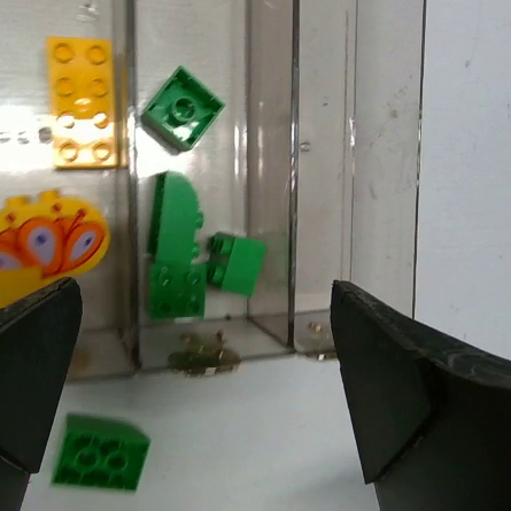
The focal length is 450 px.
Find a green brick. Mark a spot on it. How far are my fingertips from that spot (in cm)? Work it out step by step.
Where the fingertips would meet: pixel (203, 290), depth ≈ 14.9 cm
Green brick: pixel (180, 111), depth ≈ 24.8 cm
Ahead = object depth - fingertip depth = 24.8 - 14.9 = 9.9 cm
Right of the fingertips ≈ -1.6 cm
Down from the fingertips ≈ -8.7 cm
Total distance = sqrt(ahead^2 + right^2 + down^2) = sqrt(9.9^2 + (-1.6)^2 + (-8.7)^2) = 13.3 cm
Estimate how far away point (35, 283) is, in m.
0.21
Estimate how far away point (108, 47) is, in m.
0.23
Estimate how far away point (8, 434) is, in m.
0.10
